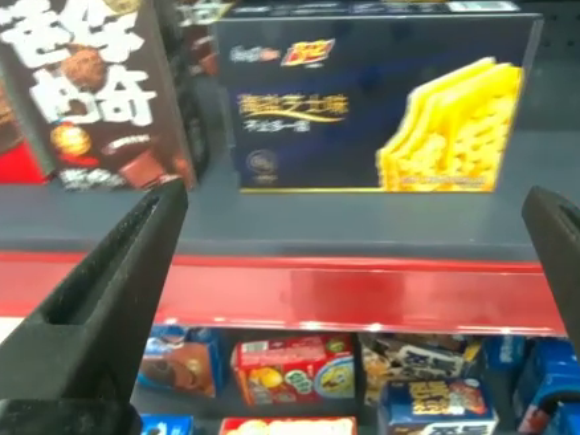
(1) Which is nearer in depth, the navy cracker box at (371, 85) or the orange box at (291, 370)?
Solution: The navy cracker box
(2) I need the length of the orange box at (291, 370). (in inches) A rough figure will do.
Solution: ~6 inches
